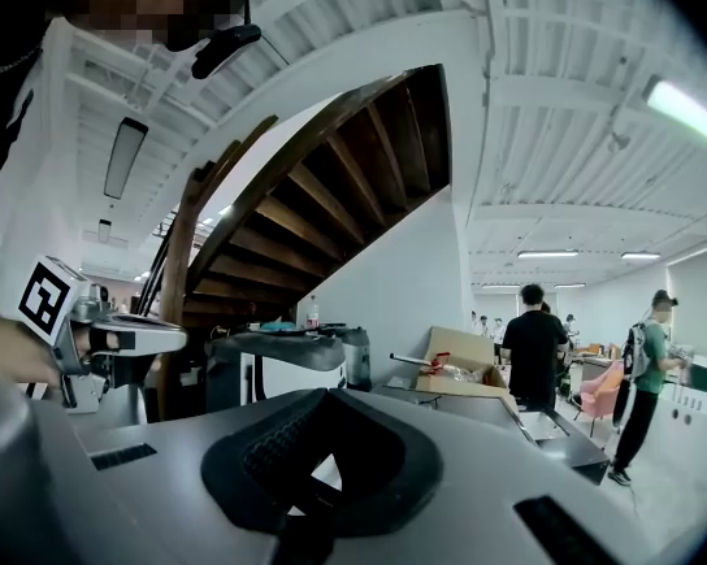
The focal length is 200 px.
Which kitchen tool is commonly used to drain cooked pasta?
A colander
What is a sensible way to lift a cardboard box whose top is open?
Support it from underneath, keeping it upright
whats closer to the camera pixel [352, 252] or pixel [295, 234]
Pixel [295, 234]
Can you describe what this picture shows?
A wide-angle view of a bright white room with a dark wooden staircase, a gripper in the foreground, an open cardboard box on a table, and several people in the background.
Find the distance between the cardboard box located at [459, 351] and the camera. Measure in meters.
1.52 m
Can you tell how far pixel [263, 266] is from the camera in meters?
1.58 m
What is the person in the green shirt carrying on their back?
A backpack
